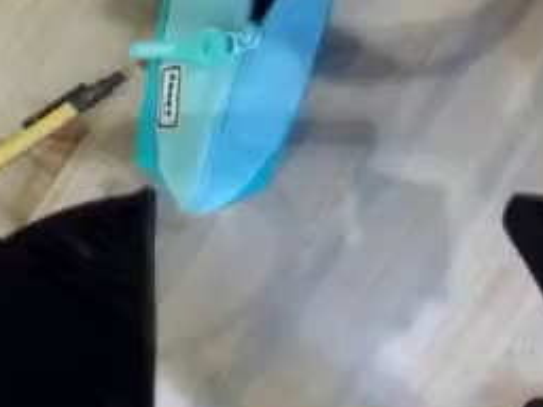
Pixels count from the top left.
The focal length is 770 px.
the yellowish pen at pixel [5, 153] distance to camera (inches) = 16.7
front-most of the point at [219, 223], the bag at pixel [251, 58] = bag at pixel [251, 58]
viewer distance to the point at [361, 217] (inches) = 17.8
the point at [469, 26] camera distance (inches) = 18.0
